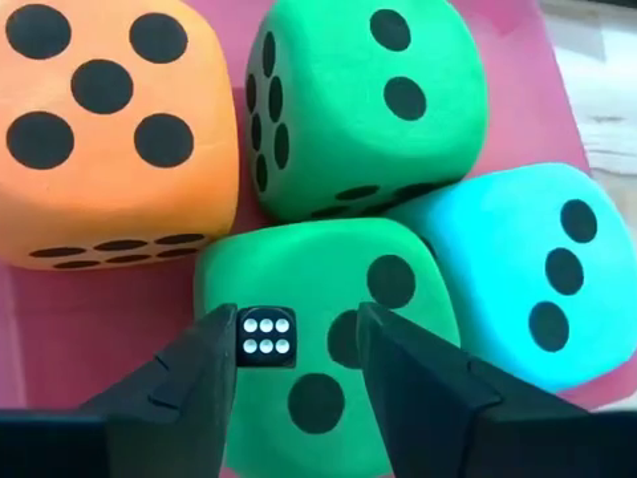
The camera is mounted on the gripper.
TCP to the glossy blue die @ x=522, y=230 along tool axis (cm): 4.8
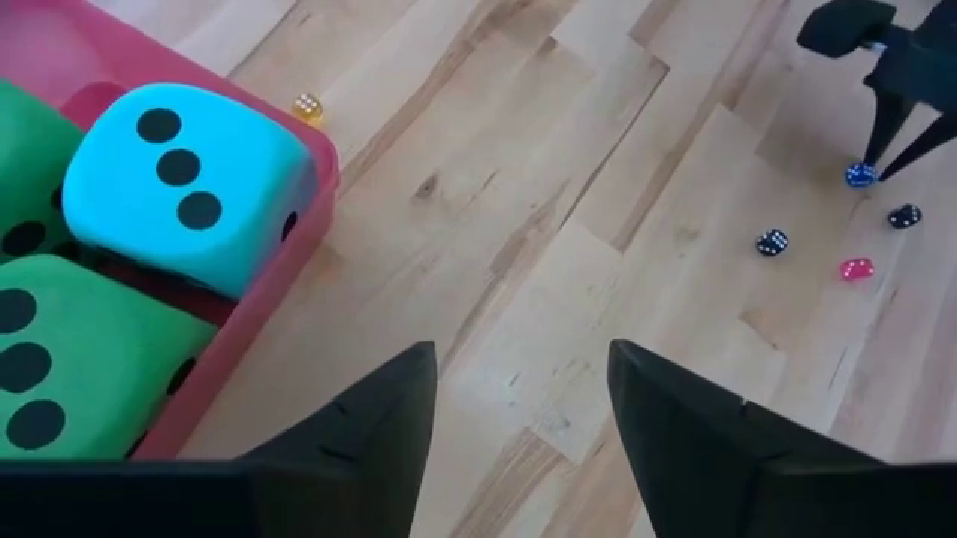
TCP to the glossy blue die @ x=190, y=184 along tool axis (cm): 10.3
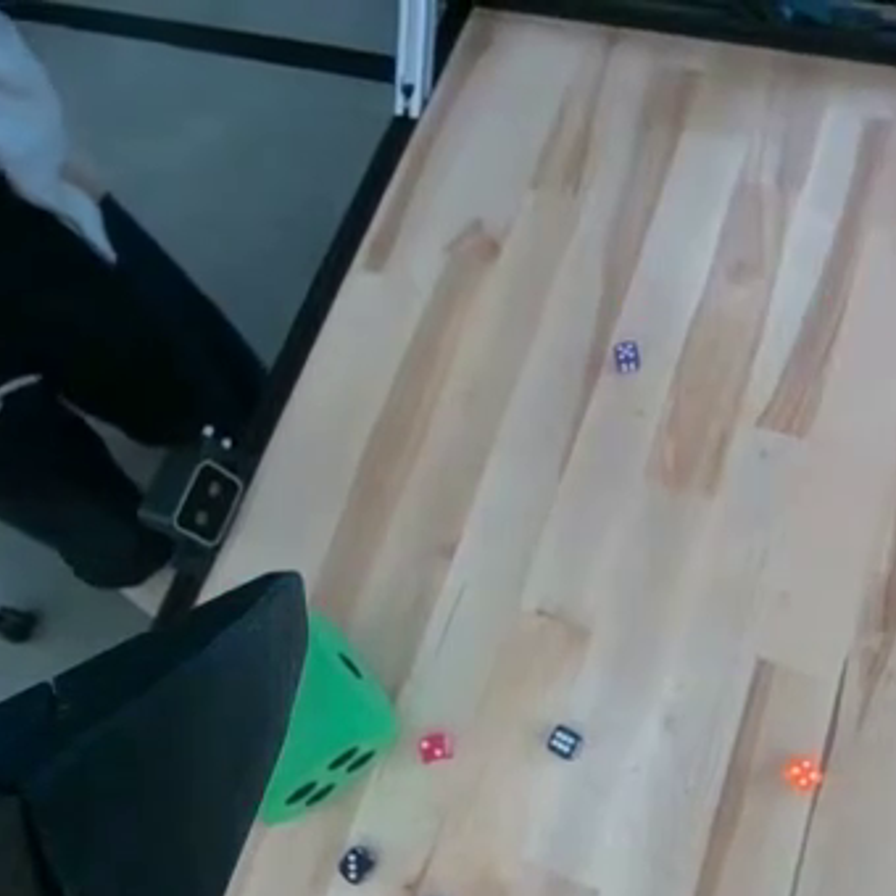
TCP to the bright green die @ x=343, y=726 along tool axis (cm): 25.2
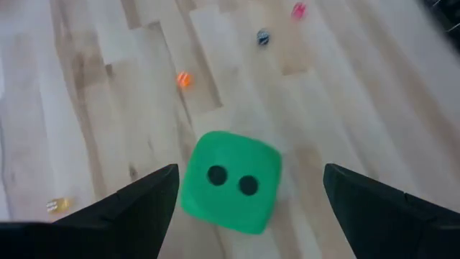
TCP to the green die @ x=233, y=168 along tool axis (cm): 7.6
